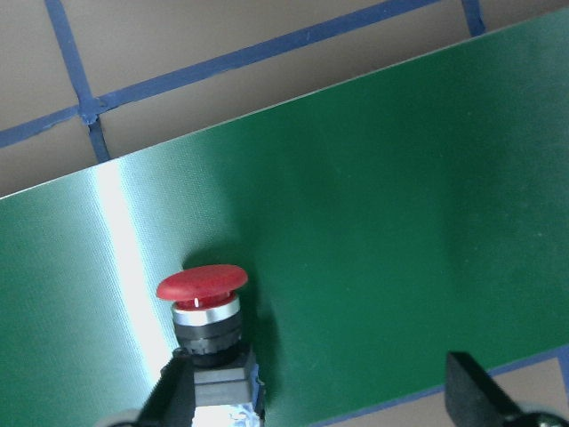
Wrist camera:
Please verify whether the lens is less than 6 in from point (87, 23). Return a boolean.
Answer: False
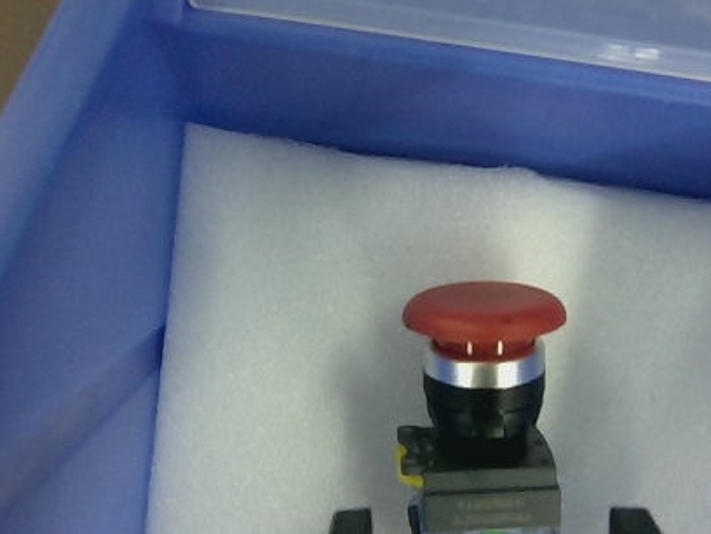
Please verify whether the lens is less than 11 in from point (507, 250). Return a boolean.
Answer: True
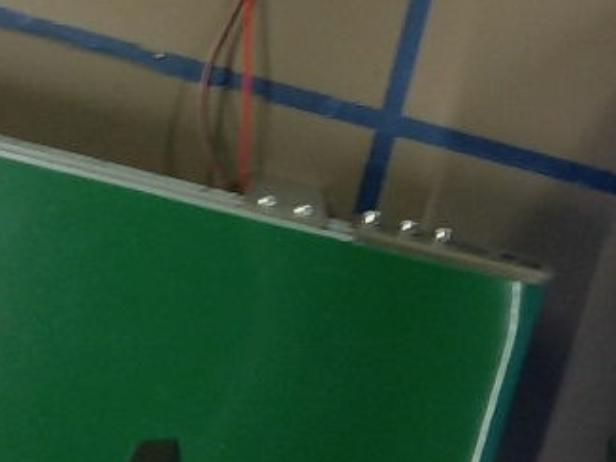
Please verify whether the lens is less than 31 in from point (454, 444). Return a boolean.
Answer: True
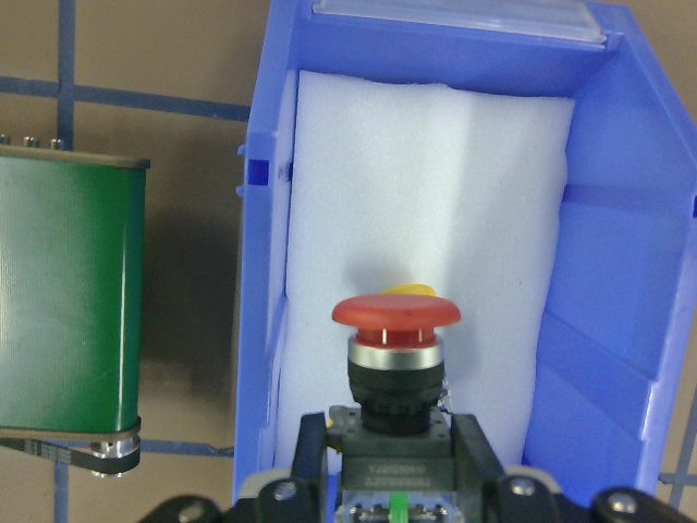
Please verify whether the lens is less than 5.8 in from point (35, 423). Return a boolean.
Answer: False
